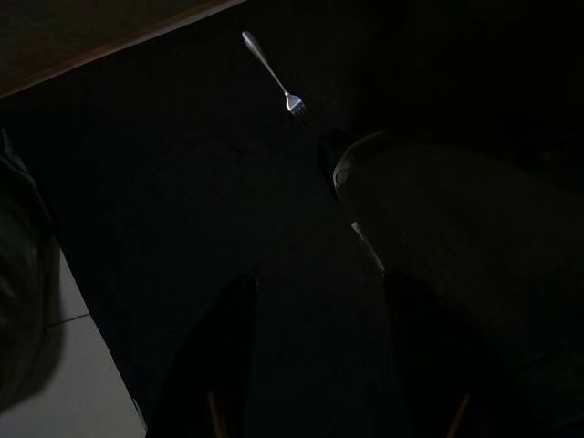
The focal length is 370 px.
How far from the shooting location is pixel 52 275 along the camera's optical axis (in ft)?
2.300

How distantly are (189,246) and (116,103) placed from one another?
0.269 metres

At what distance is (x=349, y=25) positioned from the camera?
55.9 centimetres

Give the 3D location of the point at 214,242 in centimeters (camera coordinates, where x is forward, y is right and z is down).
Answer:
(66.6, -14.1, 4.6)

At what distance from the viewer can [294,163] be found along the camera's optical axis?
621mm

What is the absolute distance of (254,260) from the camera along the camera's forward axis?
2.195 ft

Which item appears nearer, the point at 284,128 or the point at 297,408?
the point at 284,128

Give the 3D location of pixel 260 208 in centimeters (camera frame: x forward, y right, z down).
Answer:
(64.5, -5.8, -1.3)

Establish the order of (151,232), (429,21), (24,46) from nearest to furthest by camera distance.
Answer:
(24,46) < (429,21) < (151,232)

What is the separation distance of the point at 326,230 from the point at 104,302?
448 mm

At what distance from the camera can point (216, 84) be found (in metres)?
0.597

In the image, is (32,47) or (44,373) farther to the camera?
(44,373)

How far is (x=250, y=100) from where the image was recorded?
0.599m

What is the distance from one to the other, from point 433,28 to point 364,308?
469mm

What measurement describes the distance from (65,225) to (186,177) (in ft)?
0.828

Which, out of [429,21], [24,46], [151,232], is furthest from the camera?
[151,232]

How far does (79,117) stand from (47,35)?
0.204 meters

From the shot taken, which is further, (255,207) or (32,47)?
(255,207)

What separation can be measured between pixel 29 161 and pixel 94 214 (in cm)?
14.1

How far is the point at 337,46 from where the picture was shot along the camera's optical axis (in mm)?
565

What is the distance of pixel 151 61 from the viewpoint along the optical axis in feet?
1.952

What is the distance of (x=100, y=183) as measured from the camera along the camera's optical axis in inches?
25.80

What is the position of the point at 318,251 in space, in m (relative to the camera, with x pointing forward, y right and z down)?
(0.656, 0.043, 0.062)
